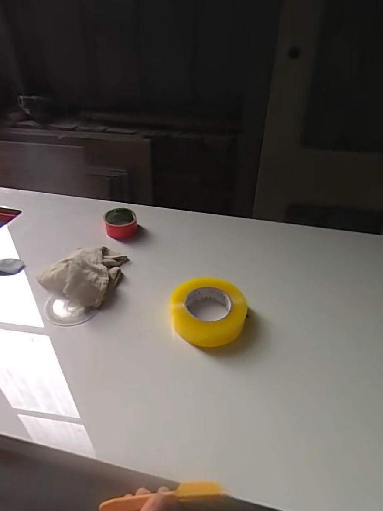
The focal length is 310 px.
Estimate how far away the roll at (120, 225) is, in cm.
75.8
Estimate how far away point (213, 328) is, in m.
0.501
